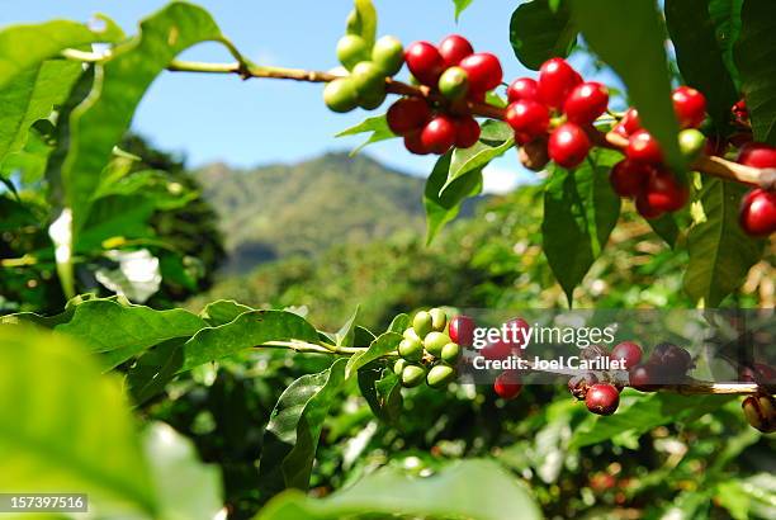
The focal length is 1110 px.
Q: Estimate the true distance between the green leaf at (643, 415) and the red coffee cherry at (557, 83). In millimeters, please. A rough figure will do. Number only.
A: 249
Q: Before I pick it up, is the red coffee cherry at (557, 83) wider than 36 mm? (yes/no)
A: No.
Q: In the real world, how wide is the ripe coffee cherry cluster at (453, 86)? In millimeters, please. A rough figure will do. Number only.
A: 36
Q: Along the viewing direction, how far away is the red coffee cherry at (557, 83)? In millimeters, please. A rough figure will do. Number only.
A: 332
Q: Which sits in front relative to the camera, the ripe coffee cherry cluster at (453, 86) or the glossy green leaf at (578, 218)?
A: ripe coffee cherry cluster
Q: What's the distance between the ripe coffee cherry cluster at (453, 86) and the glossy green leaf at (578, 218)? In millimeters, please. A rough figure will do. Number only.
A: 150
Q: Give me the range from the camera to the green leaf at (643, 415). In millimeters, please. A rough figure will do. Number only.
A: 533
